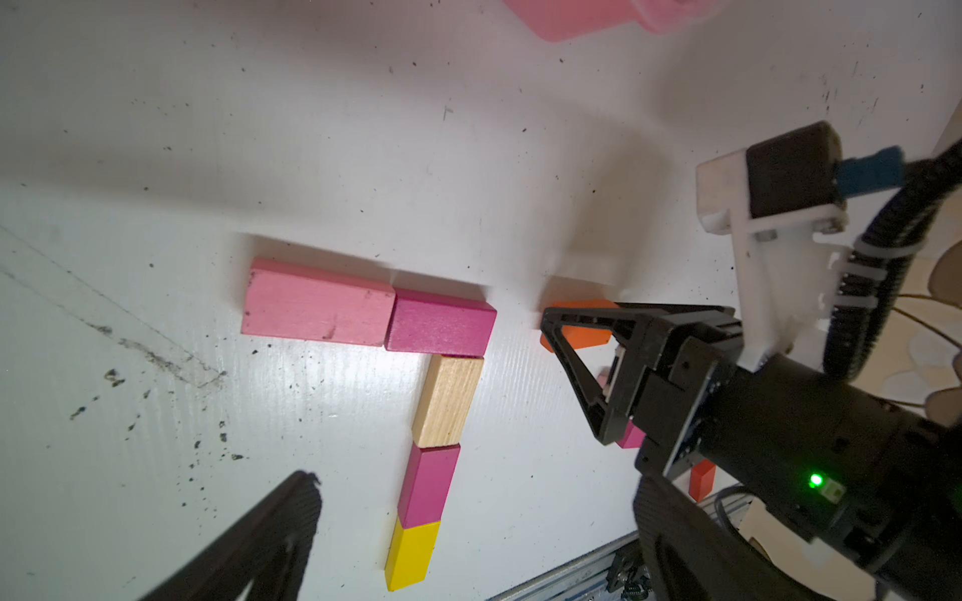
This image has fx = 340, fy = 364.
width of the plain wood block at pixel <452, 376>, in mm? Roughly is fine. The plain wood block at pixel <452, 376> measures 32 millimeters across.
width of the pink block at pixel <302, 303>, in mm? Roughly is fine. The pink block at pixel <302, 303> measures 30 millimeters across.
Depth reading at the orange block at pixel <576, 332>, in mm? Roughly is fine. The depth of the orange block at pixel <576, 332> is 232 millimeters.
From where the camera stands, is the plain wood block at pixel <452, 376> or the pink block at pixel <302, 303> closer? Looking at the plain wood block at pixel <452, 376> and the pink block at pixel <302, 303>, the camera sits closer to the pink block.
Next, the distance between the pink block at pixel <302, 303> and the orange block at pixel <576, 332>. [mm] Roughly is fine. The distance from the pink block at pixel <302, 303> to the orange block at pixel <576, 332> is 169 millimeters.
